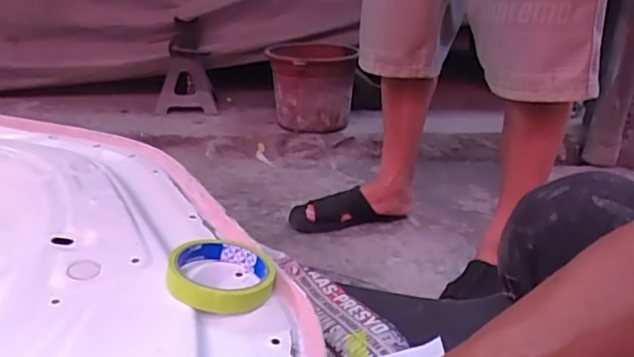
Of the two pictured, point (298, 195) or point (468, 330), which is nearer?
point (468, 330)

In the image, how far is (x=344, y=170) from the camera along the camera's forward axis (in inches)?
58.90

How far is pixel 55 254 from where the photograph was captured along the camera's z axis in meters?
0.51

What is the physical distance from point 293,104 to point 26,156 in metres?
0.92

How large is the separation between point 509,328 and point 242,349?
0.22m

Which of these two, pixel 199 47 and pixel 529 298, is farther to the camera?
pixel 199 47

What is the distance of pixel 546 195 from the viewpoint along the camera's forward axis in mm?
407

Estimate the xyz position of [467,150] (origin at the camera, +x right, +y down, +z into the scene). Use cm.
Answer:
(44.7, -8.4, 161.9)

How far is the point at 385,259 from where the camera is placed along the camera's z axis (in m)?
1.08

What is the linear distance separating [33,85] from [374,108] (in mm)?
1163

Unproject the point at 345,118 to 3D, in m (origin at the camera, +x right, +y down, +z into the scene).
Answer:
(0.086, -0.181, 1.647)

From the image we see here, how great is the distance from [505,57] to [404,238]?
50.3 centimetres

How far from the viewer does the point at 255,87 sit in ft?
6.20

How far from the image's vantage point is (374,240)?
3.731 ft

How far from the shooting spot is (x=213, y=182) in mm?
1384

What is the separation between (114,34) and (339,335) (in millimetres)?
1532

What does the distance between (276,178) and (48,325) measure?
99.2 cm

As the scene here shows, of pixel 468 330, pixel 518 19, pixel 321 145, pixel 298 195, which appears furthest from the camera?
pixel 321 145

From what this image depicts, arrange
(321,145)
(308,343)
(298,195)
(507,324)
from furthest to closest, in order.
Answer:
(321,145), (298,195), (308,343), (507,324)

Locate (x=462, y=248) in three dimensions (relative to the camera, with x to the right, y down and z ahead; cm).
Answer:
(29.7, 14.2, 112.0)

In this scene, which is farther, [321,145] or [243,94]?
[243,94]

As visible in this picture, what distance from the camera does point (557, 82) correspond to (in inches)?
28.69

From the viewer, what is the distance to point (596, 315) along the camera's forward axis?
27.3 cm
